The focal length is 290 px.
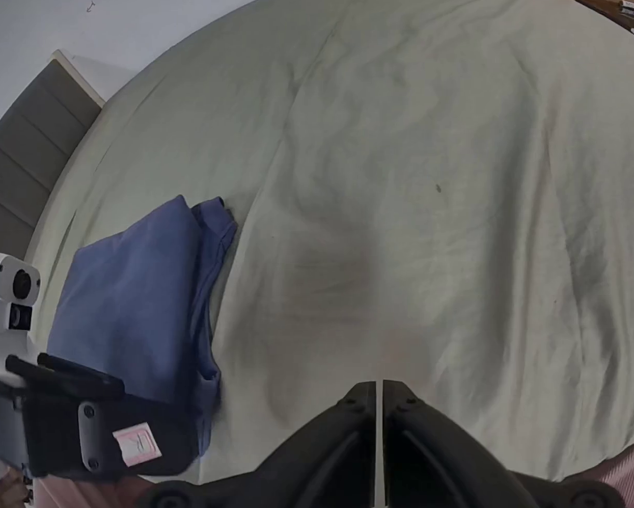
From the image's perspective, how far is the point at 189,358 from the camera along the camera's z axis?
18.3 cm

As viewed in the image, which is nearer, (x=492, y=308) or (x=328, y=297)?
(x=492, y=308)

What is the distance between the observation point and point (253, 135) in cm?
27.5

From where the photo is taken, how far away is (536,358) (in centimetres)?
10.9

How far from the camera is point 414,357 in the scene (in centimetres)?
13.6

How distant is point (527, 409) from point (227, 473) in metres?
0.175

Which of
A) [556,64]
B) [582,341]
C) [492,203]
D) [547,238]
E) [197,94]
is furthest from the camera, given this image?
[197,94]

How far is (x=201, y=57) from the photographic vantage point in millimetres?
538

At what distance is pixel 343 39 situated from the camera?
318 mm

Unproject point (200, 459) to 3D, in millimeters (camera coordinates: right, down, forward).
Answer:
(-85, 133, 158)

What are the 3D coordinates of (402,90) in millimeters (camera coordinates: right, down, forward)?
(69, -145, 227)

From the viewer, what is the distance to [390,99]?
226mm

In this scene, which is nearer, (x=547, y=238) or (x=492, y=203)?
(x=547, y=238)

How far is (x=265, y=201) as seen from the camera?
22.4cm

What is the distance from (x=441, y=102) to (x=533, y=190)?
0.360 ft

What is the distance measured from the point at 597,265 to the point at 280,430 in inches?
7.95

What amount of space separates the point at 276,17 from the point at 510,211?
0.623 meters

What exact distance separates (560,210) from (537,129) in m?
0.072

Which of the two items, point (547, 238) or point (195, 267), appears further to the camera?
point (195, 267)

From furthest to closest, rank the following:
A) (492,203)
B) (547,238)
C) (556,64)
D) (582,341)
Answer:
(556,64) → (492,203) → (547,238) → (582,341)

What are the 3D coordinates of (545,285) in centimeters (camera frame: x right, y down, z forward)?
(11.7, 1.6, 12.0)

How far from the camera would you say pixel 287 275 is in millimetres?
187

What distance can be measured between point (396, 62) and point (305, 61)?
4.84 inches
